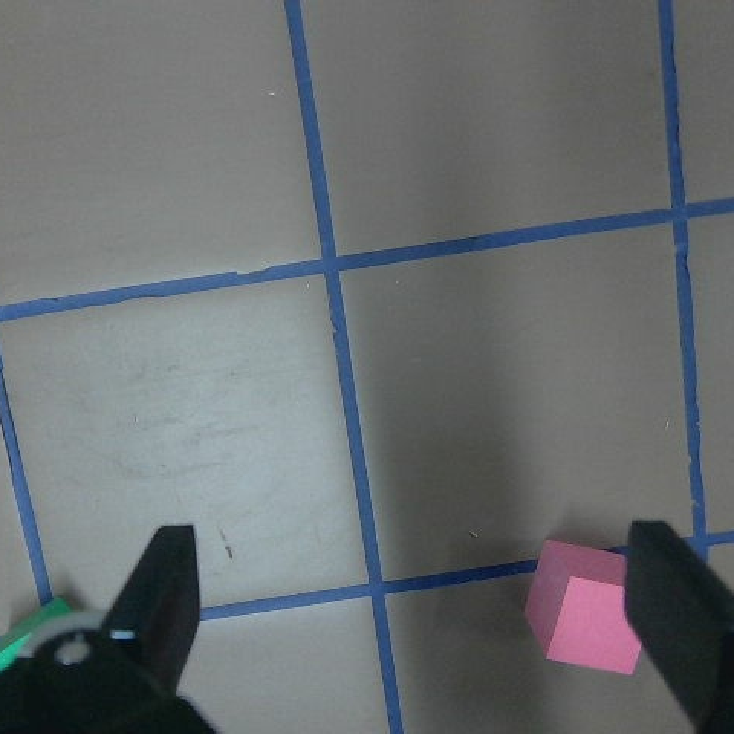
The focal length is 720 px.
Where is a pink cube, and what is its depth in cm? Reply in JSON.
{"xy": [577, 600], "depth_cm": 46.4}
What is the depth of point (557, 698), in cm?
53.7
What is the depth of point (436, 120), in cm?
46.8
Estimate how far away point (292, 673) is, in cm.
52.9
